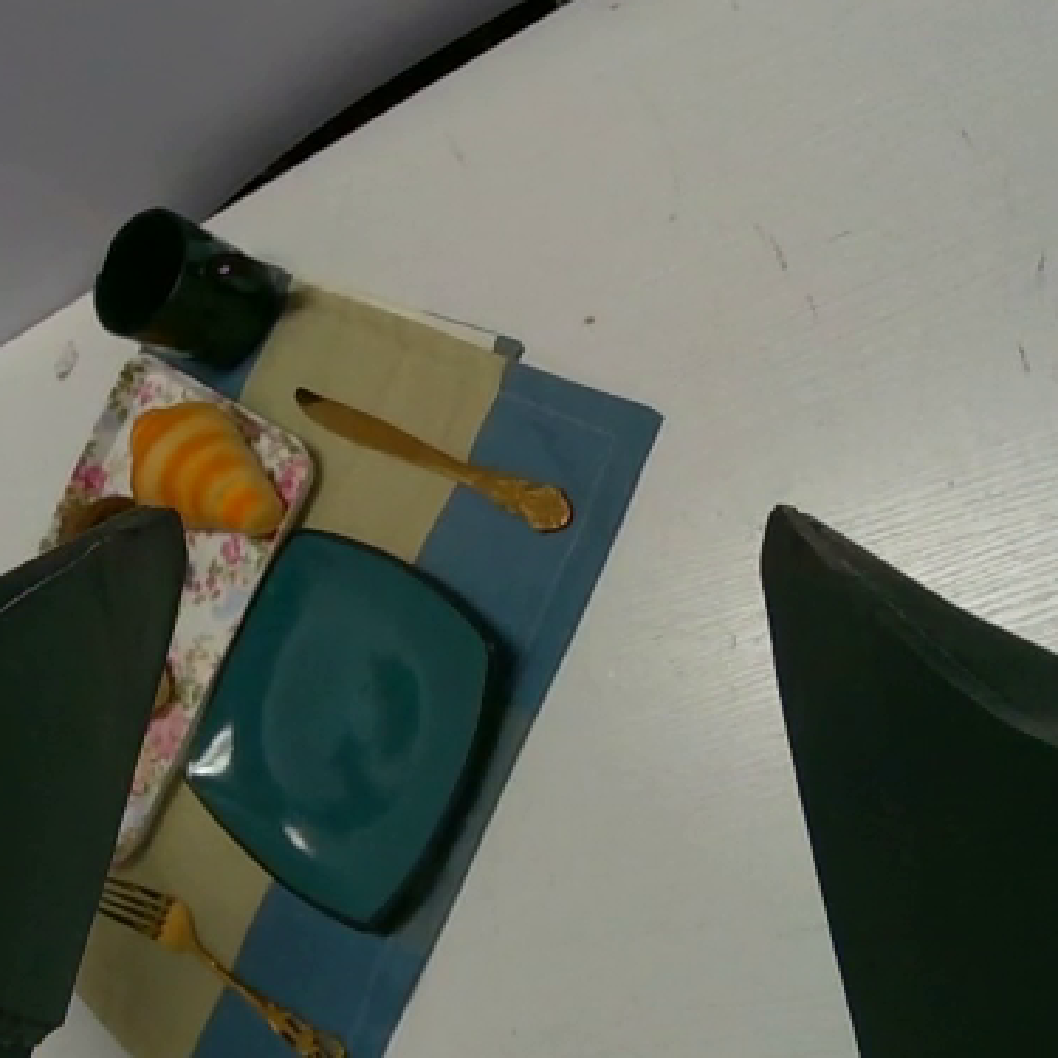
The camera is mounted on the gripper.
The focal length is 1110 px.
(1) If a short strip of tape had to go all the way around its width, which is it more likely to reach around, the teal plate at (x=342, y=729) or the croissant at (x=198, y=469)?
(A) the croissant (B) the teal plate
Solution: (A) the croissant
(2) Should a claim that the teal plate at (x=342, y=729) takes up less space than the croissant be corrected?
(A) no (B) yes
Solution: (B) yes
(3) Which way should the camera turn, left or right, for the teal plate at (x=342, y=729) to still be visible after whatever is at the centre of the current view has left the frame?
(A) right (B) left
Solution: (B) left
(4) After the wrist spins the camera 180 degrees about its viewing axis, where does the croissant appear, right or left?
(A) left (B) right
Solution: (B) right
